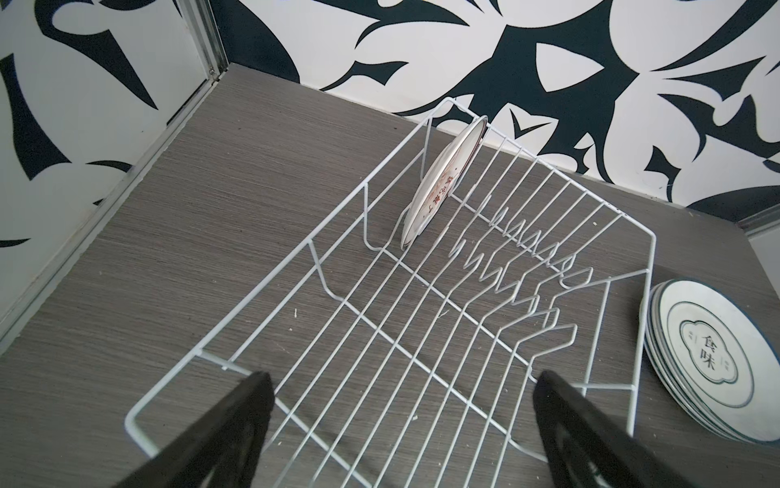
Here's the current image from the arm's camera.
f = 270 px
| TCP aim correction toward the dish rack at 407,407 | 11 millimetres right; 211 millimetres down. |
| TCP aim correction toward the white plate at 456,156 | 59 millimetres right; 30 millimetres up. |
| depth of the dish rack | 305 millimetres. |
